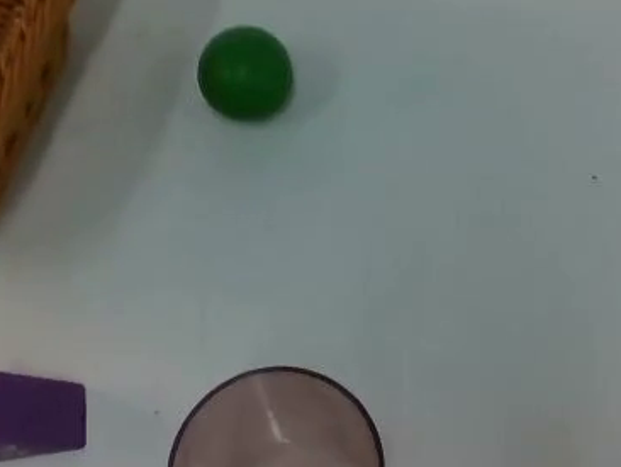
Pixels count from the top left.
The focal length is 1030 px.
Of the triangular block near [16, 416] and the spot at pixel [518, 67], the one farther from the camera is the spot at pixel [518, 67].
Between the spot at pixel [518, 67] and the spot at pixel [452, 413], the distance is 0.183 metres.
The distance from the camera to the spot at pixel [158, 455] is 0.431 metres.
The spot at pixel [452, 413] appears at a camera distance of 0.427 metres.
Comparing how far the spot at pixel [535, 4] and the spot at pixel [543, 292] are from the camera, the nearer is the spot at pixel [543, 292].
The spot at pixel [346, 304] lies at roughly 0.456 metres from the camera.
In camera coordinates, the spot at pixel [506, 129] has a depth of 0.493 metres.
